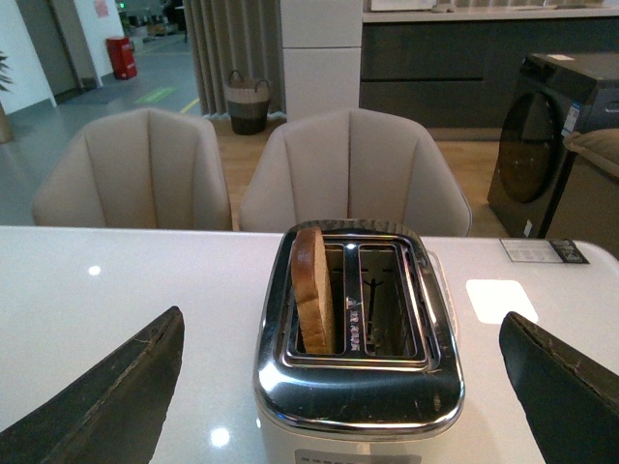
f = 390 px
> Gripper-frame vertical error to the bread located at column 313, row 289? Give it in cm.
11.4 down
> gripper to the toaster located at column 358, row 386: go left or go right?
right
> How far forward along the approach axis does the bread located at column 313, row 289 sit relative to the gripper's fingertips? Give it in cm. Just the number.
16.1
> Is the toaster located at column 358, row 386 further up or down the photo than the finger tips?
down
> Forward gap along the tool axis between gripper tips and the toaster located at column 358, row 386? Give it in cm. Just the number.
9.8
